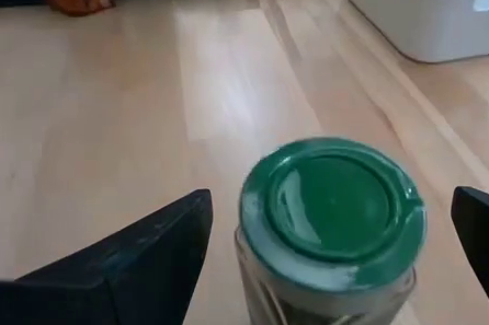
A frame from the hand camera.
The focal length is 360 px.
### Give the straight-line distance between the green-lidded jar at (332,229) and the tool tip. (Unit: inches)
1.1

